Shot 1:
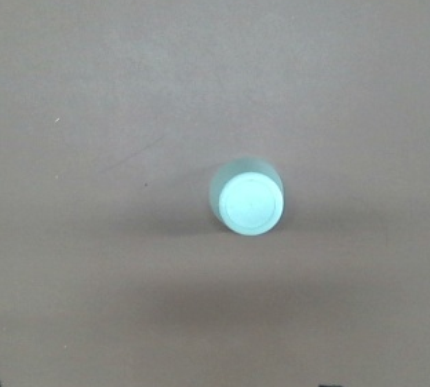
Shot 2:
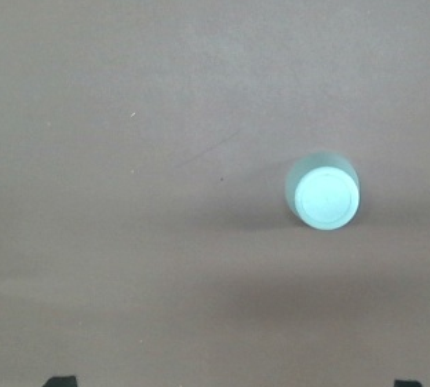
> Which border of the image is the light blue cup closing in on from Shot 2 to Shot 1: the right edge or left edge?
left edge
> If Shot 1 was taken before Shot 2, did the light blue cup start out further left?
yes
